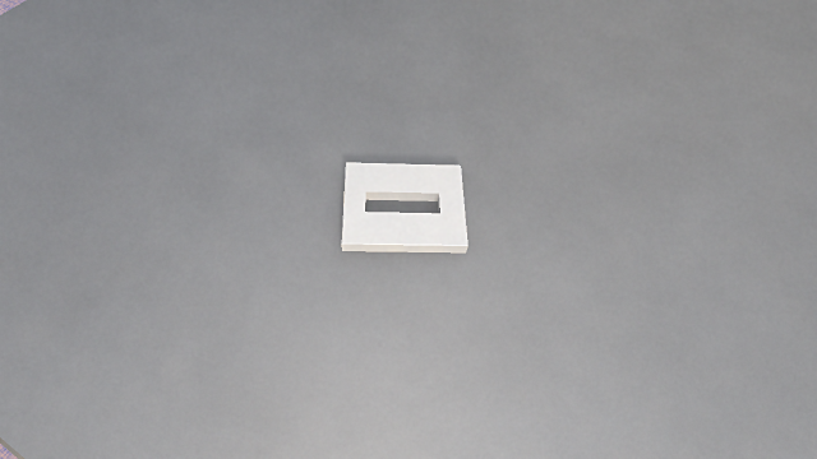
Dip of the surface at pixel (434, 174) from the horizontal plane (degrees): 0
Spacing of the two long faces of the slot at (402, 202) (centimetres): 1.4
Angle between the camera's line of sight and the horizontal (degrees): 58
